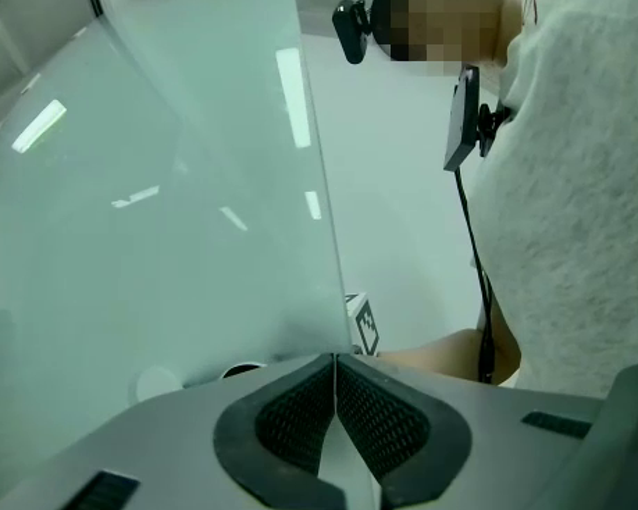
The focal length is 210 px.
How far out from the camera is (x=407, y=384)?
6.9 centimetres

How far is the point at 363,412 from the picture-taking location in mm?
80

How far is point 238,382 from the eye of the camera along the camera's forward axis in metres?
0.077

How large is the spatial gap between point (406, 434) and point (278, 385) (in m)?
0.051

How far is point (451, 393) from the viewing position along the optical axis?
0.058m

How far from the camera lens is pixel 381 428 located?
0.223ft

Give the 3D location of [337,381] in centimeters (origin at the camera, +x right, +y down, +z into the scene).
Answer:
(0.9, 6.5, 9.8)

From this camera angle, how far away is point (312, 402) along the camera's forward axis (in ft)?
0.279

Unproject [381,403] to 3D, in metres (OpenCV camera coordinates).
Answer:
(0.023, 0.058, 0.069)

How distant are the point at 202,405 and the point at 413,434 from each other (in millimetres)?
73

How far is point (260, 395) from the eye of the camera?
0.069 m

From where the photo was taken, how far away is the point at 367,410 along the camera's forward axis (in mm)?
77

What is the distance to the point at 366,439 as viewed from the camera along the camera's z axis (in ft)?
0.253

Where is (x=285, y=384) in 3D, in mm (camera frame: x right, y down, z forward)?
(-14, 53, 77)
